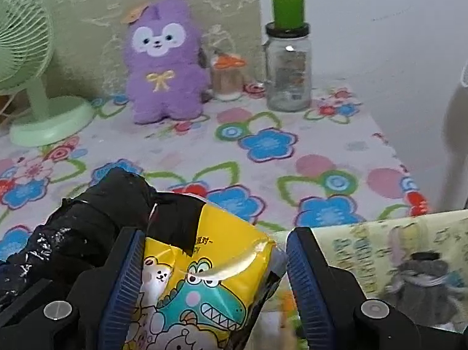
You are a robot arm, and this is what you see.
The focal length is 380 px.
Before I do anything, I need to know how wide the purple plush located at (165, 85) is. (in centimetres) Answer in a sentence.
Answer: The width of the purple plush located at (165, 85) is 12.6 cm.
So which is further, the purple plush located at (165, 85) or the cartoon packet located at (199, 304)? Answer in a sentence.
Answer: For the purple plush located at (165, 85) versus the cartoon packet located at (199, 304), the deeper object is the purple plush.
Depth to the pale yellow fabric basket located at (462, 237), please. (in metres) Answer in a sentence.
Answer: Relative to the camera, the pale yellow fabric basket located at (462, 237) sits at a depth of 0.249 m.
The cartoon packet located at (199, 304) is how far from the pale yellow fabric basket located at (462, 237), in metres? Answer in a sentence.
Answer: The distance of the pale yellow fabric basket located at (462, 237) from the cartoon packet located at (199, 304) is about 0.254 m.
